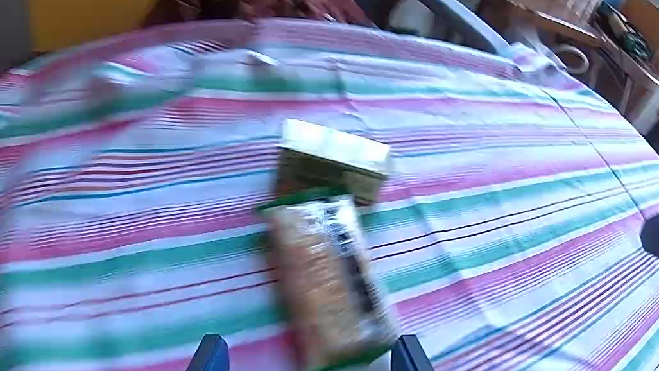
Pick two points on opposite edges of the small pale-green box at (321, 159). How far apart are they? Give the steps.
Actual size ≈ 6.9 cm
Edges: (279, 154), (389, 169)
Apparent size = √((389 − 279)² + (169 − 154)²) = 111 px
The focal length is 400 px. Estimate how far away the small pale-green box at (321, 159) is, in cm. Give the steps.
Depth = focal length × actual size / apparent size = 400 × 6.9 / 111 = 24.9 cm
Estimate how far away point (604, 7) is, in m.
1.12
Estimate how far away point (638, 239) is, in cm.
32.1
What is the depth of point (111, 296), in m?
0.19
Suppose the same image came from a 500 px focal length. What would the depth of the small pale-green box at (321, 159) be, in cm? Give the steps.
Depth = focal length × actual size / apparent size = 500 × 6.9 / 111 = 31.1 cm
